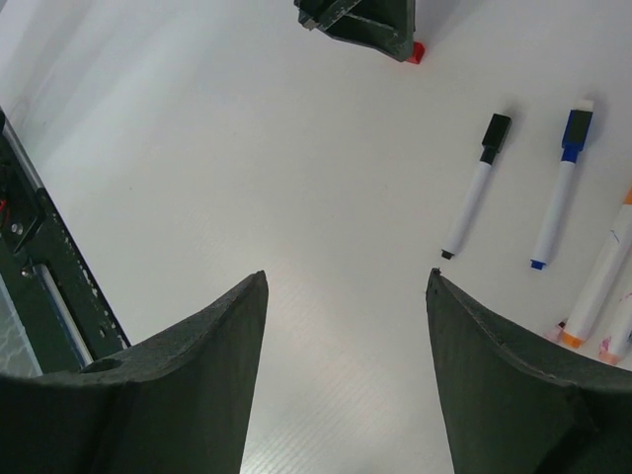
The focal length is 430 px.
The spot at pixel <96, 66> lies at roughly 53.0 centimeters from the camera.
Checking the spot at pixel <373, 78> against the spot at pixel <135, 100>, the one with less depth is the spot at pixel <373, 78>.
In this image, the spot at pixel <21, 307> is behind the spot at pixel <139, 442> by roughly 47.5 centimeters.
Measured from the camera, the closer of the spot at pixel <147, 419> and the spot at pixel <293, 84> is the spot at pixel <147, 419>.
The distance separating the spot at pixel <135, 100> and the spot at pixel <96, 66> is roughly 9.5 centimeters.
